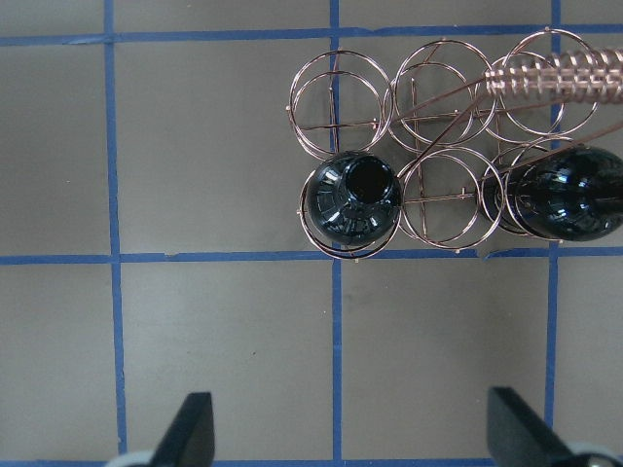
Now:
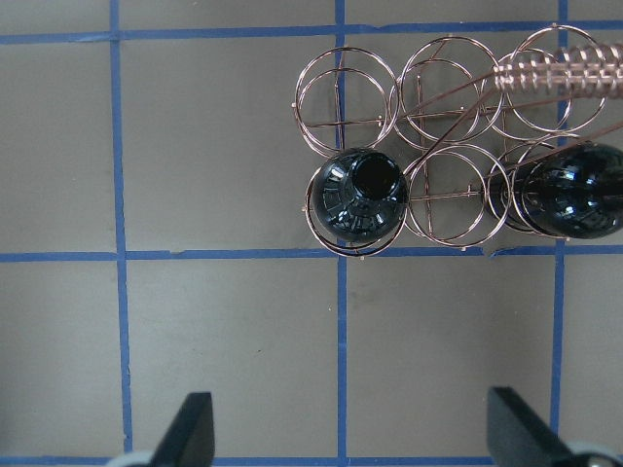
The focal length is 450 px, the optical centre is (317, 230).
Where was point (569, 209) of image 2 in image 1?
[562, 212]
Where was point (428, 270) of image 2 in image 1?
[423, 273]
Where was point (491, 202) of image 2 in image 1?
[485, 205]
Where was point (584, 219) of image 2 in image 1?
[577, 221]
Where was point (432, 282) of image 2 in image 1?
[427, 284]
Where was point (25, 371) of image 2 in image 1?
[19, 374]
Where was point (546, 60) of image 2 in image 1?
[537, 66]
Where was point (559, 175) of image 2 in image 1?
[551, 178]
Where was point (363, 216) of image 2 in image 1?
[357, 219]
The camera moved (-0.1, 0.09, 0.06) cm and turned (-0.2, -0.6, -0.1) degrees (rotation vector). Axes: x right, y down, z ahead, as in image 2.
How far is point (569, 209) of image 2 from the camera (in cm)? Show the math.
Match in image 1: (562, 212)
Lens distortion: small
Without the rotation = (562, 212) rotated by (0.2, 0.6, 0.1) degrees = (568, 211)
Shift in y = 211 - 209 = 2 px, too small to triangulate
Depth by eye ≈ 32.5 cm
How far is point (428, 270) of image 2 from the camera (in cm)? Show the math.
Match in image 1: (423, 273)
Lens distortion: small
Without the rotation = (423, 273) rotated by (0.2, 0.6, 0.1) degrees = (428, 272)
Shift in y = 272 - 270 = 2 px, too small to triangulate
Depth by eye ≈ 49.6 cm
